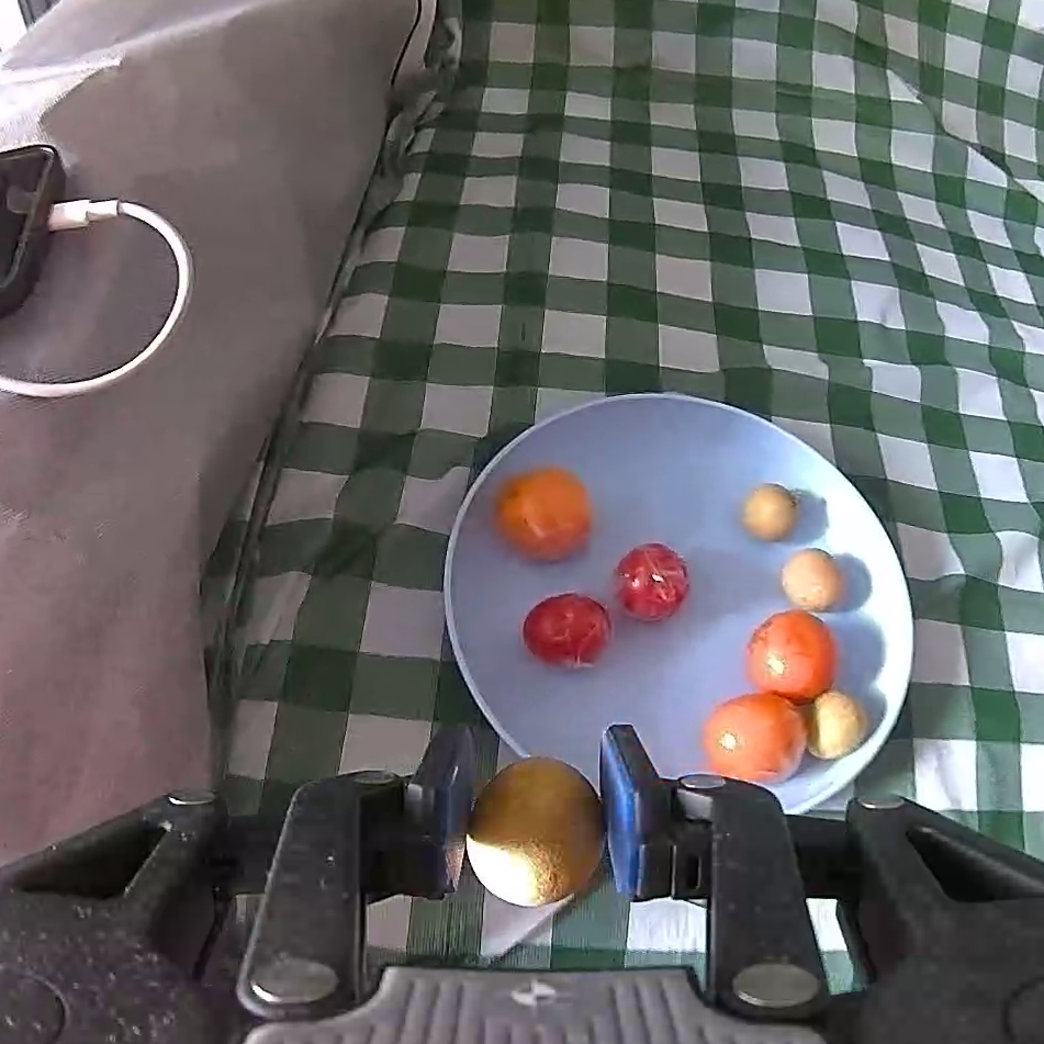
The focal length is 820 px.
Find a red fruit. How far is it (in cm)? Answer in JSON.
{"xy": [651, 573], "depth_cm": 31.9}
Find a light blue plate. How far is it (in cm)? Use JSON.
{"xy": [670, 470], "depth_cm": 36.5}
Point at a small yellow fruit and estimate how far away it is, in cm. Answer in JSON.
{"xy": [536, 827], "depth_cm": 12.4}
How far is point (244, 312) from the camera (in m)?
0.29
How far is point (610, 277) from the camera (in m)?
0.44
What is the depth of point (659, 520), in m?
0.36
